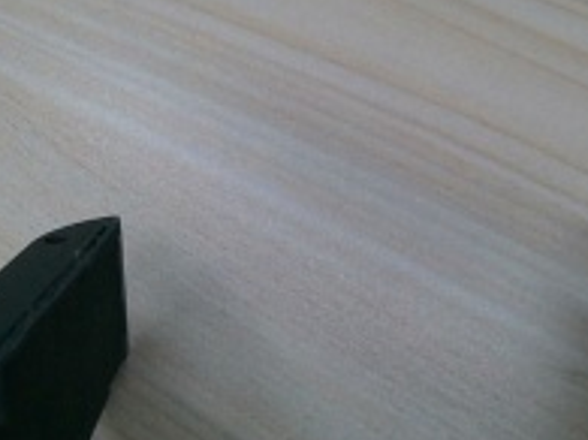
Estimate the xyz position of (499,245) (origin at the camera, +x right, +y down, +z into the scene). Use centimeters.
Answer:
(3.5, 0.4, 11.2)

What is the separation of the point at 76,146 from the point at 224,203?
3.1cm

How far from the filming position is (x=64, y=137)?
0.407ft

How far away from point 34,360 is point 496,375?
68mm

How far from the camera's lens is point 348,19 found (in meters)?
0.137

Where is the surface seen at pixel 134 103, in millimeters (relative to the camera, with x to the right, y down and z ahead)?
(-31, -23, 128)

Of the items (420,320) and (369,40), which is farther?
(369,40)

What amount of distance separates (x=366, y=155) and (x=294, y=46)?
0.030 m

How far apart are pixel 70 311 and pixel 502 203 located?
7.6 centimetres

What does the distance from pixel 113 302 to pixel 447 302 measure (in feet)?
0.176

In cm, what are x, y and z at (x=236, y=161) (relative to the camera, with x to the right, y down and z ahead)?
(-1.0, -1.1, 12.1)

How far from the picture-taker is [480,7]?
13.8 cm

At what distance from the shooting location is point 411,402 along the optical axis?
0.327 ft

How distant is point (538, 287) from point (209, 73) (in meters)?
0.074

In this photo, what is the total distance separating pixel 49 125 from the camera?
0.412ft

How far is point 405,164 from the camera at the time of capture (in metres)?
0.120

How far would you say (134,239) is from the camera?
0.114m

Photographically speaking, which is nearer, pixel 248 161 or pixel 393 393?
pixel 393 393

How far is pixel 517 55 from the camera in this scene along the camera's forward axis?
0.132 m

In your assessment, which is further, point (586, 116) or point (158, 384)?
point (586, 116)

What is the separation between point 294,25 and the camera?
137mm
